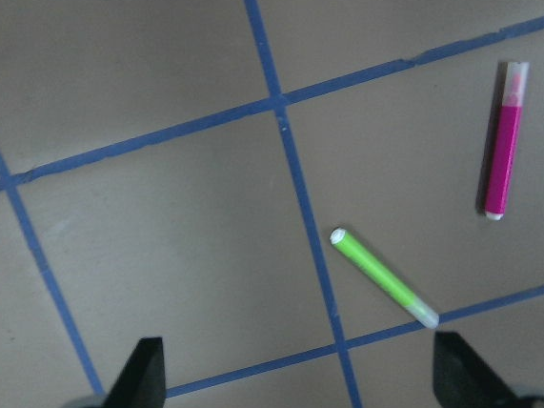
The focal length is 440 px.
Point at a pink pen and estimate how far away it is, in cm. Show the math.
Location: (505, 145)
Opposite edges: (493, 219), (518, 62)
Size in the image = sqrt((518 - 493)^2 + (219 - 62)^2) = 159 px
Real size: about 13.2 cm
Distance = focal length * real size / size in the image = 440 * 13.2 / 159 = 36.5 cm
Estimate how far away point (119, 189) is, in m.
0.381
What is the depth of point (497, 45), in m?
0.360
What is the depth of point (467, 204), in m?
0.393
